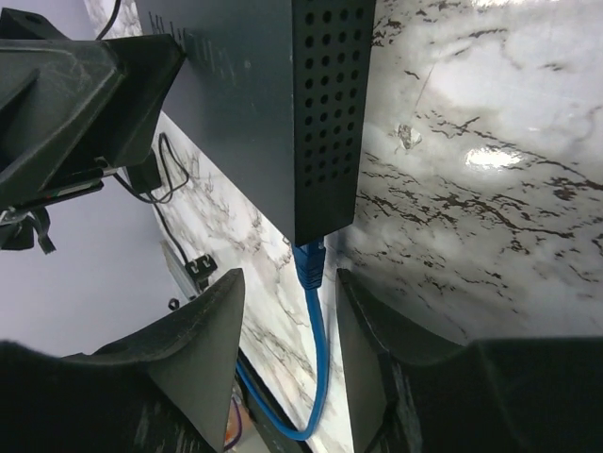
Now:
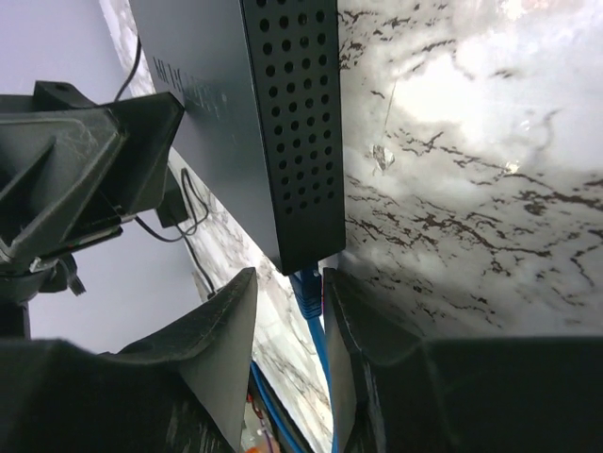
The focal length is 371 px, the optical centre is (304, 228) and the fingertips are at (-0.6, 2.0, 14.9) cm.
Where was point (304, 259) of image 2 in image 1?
[316, 233]
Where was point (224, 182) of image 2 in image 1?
[230, 151]
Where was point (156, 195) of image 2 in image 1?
[144, 150]
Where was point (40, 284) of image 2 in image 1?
[4, 240]
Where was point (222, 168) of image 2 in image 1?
[228, 133]
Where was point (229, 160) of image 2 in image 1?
[240, 127]
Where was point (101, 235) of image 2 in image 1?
[80, 188]
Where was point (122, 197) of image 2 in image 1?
[107, 147]
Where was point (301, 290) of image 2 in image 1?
[305, 261]
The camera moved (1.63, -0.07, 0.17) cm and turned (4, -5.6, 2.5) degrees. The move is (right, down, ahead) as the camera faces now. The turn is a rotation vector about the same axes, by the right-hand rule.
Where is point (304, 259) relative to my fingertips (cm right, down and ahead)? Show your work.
Match in image 1: (316, 233)
Lens distortion: small
Corrected for the turn = (316, 233) rotated by (-4, 5.6, -2.5) degrees = (353, 258)
Disparity in x = 353 − 304 = 49 px
Pixels from centre = 353 − 304 = 49 px
Depth = (focal length × move right − pixels from centre × move ahead) / disparity = (371 × 1.63 − 49 × 0.17) / 49 = (604.73 − 8.33) / 49 = 596.4 / 49 = 12.2 cm
Right of the camera = (x − centre x) × depth / focal length = (304 − 304) × 12.2 / 371 = 0.0 cm
Down from the camera = (y − centre y) × depth / focal length = (259 − 228) × 12.2 / 371 = 1.0 cm
From the fingertips = (right, down, depth) − fingertips = (0.0, 1.0, 12.2) − (-0.6, 2.0, 14.9) = (0.6, -1.0, -2.7) cm
Between the fingers? no
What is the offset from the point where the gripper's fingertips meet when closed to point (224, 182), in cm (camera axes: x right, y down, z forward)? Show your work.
Match in image 1: (230, 151)
Lens distortion: small
Corrected for the turn = (230, 151) rotated by (-4, 5.6, -2.5) degrees = (265, 181)
Disparity in x = 265 − 224 = 41 px
Pixels from centre = 265 − 304 = -39 px
Depth = (focal length × move right − pixels from centre × move ahead) / disparity = (371 × 1.63 − (-39) × 0.17) / 41 = (604.73 − (-6.63)) / 41 = 611.36 / 41 = 14.9 cm
Right of the camera = (x − centre x) × depth / focal length = (224 − 304) × 14.9 / 371 = -3.2 cm
Down from the camera = (y − centre y) × depth / focal length = (182 − 228) × 14.9 / 371 = -1.8 cm
From the fingertips = (right, down, depth) − fingertips = (-3.2, -1.8, 14.9) − (-0.6, 2.0, 14.9) = (-2.6, -3.8, 0.0) cm
Between the fingers? no
